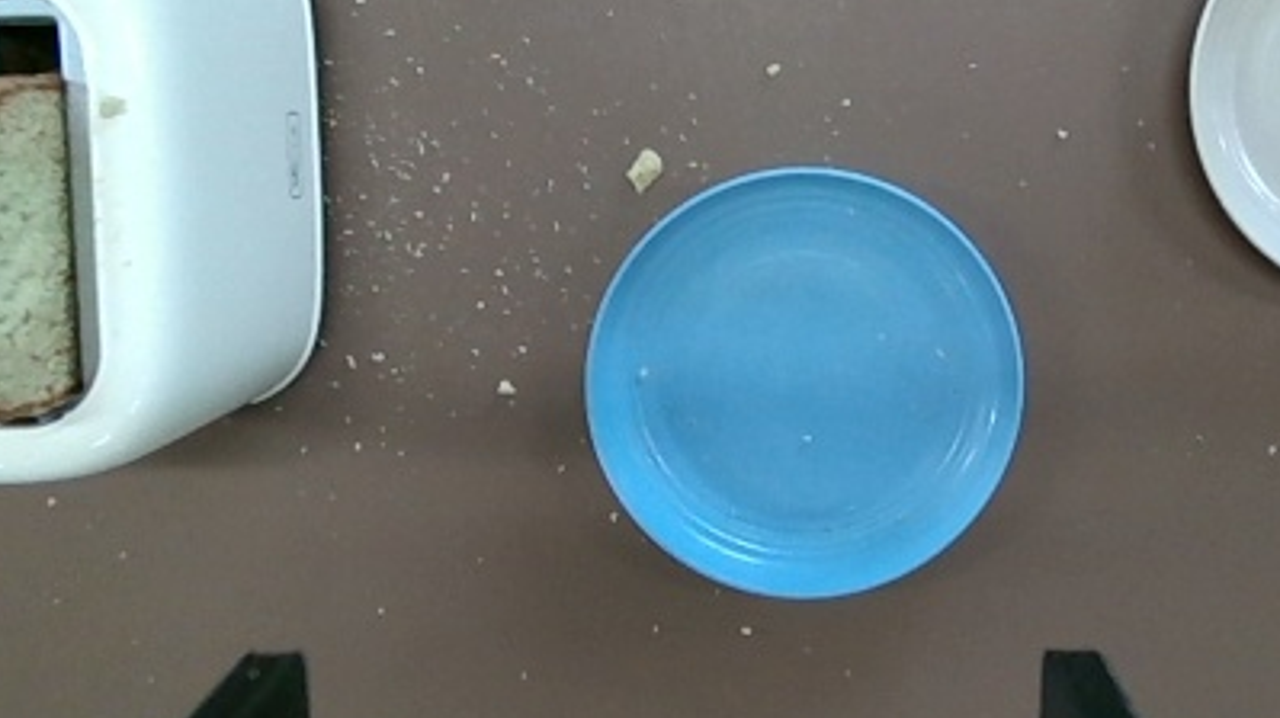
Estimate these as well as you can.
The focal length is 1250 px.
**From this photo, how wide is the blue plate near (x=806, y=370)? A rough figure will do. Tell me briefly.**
The blue plate near (x=806, y=370): about 20 centimeters.

